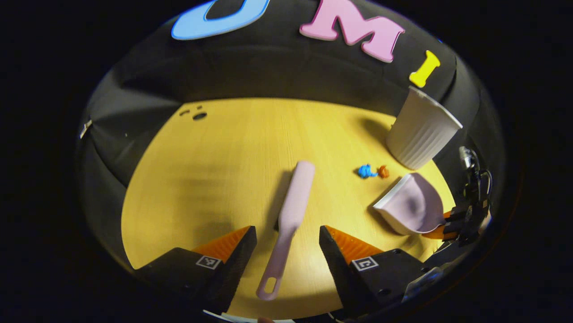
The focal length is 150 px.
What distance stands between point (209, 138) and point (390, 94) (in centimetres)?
66.1

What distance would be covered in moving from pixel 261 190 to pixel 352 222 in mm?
176

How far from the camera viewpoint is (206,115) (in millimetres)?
371

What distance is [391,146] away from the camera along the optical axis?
365 mm

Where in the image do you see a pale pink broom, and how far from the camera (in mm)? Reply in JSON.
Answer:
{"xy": [290, 215], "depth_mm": 166}

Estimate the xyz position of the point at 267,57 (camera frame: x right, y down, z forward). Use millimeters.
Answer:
(-52, -326, 283)

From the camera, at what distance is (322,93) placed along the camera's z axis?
43.7 centimetres

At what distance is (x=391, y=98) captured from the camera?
0.418 meters

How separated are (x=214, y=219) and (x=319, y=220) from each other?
6.77 inches

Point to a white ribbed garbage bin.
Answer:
(420,134)

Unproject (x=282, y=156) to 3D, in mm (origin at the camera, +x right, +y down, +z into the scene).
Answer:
(-7, -18, 304)

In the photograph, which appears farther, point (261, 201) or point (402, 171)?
point (402, 171)

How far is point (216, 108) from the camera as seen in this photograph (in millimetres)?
397

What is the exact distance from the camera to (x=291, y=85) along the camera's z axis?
15.60 inches

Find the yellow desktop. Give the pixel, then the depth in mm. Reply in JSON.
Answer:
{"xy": [224, 171], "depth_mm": 259}

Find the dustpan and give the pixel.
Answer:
[409, 206]

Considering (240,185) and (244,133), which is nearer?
(240,185)

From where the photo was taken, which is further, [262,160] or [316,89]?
[316,89]

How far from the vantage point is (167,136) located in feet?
0.985

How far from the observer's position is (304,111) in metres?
0.440

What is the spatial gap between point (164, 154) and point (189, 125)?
124mm

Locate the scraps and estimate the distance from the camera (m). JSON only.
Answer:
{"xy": [363, 172], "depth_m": 0.280}
